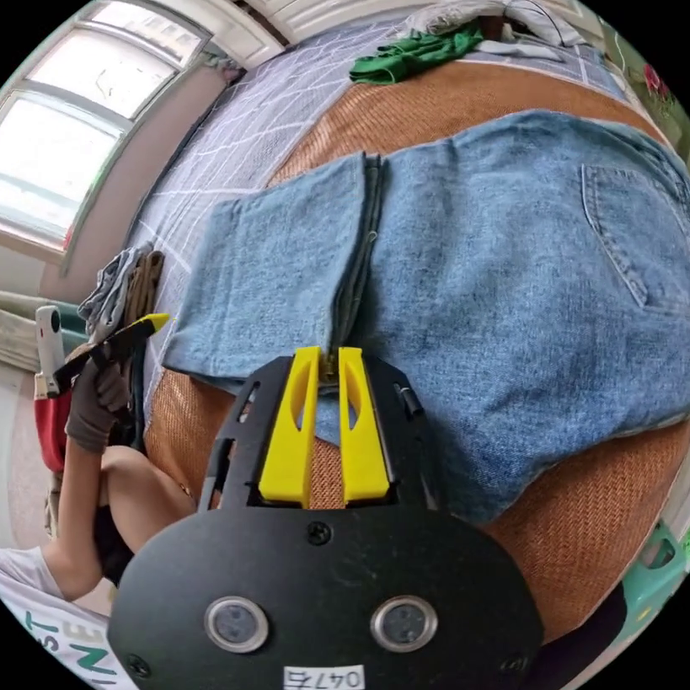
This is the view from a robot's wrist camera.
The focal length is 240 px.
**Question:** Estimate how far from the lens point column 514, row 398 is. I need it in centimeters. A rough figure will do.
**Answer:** 13 cm

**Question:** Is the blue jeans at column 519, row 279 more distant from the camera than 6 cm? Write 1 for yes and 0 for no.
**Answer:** 1

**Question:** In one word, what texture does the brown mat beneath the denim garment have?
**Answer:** Woven

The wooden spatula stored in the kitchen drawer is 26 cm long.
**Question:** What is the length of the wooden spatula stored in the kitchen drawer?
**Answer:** The wooden spatula is 26 cm long.

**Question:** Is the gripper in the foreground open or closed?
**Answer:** The gripper is nearly closed, with only a narrow gap between its jaws.

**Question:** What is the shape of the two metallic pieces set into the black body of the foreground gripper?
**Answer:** Round, like discs

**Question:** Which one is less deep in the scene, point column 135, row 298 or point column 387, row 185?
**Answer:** Point column 387, row 185

